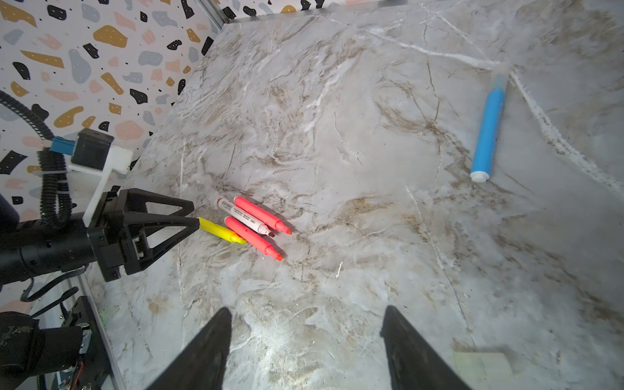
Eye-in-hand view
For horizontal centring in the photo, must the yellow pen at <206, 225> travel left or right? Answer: right
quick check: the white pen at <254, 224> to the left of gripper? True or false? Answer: true
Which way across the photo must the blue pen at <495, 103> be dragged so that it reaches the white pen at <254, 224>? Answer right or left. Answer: left
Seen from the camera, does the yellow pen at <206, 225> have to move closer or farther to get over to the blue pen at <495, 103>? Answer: closer
